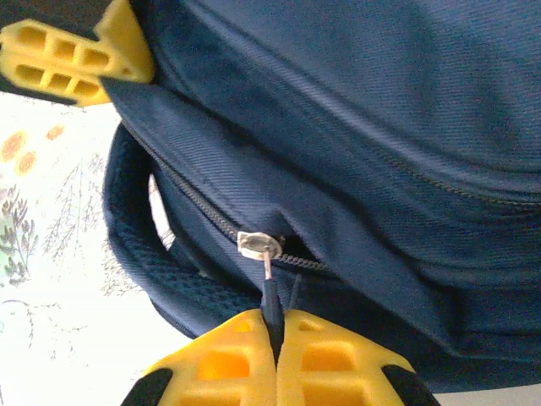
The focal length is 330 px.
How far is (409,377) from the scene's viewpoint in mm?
59

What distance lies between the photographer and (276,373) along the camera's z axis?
0.204 feet

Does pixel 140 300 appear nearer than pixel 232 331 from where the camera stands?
No

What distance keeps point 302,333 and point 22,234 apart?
0.921 ft

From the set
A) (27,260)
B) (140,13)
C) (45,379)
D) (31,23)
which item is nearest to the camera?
(31,23)

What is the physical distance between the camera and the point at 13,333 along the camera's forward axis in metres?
0.223

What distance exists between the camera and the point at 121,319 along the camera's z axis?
0.653 feet

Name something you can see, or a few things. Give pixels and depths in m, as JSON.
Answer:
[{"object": "small silver slider", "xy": [255, 244], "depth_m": 0.103}]

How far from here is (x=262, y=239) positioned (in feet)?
0.339

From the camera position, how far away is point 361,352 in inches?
2.68

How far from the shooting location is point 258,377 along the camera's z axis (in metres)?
0.060

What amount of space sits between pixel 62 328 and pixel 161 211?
98 mm

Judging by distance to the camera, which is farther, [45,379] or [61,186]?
[61,186]

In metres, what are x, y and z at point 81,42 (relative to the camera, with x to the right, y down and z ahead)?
(-0.083, -0.069, 0.142)

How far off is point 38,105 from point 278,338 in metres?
0.384

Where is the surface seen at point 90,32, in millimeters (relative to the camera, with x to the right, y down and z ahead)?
(-78, -73, 139)

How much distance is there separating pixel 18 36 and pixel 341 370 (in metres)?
0.168

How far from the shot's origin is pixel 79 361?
0.197m
